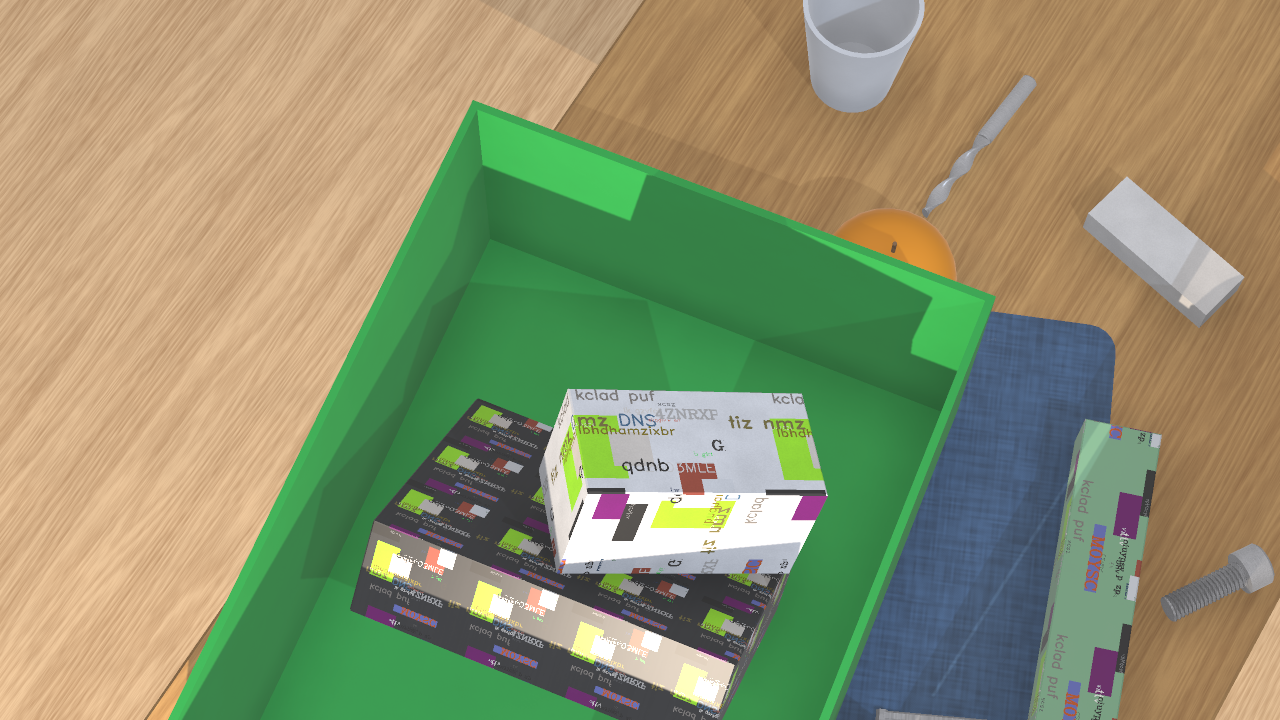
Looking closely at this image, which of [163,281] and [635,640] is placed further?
[163,281]

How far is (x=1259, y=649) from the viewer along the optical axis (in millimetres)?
2359

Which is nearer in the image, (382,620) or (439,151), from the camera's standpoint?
(382,620)

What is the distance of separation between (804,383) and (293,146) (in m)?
1.10

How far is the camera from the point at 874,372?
1.53m

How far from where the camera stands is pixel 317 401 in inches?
96.03

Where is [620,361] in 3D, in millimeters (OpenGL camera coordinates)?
(-11, -1, -1554)

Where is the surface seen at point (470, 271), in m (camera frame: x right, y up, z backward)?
(-0.100, 0.052, -1.564)

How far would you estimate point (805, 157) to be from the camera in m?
1.61

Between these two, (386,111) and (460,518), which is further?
(386,111)

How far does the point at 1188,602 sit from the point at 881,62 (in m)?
0.36

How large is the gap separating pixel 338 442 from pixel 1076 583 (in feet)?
1.36

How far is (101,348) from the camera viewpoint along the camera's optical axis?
8.060 ft

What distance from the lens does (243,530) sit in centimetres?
239.2

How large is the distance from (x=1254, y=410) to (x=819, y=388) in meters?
0.26

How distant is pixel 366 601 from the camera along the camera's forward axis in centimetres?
137.7

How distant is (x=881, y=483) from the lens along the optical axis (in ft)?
5.01
